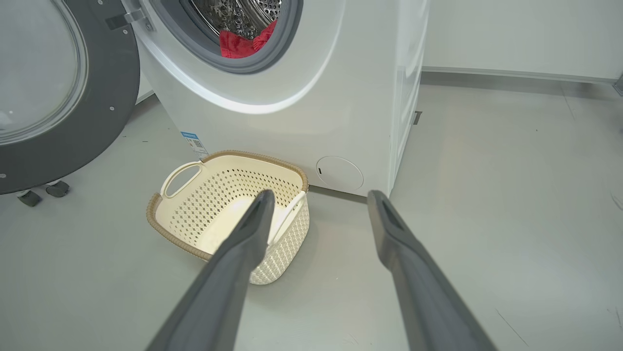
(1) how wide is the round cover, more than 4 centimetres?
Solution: Yes.
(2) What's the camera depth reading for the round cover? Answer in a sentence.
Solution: Its depth is about 49.2 centimetres.
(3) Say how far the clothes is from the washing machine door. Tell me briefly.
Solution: Roughly 25.5 centimetres in a straight line.
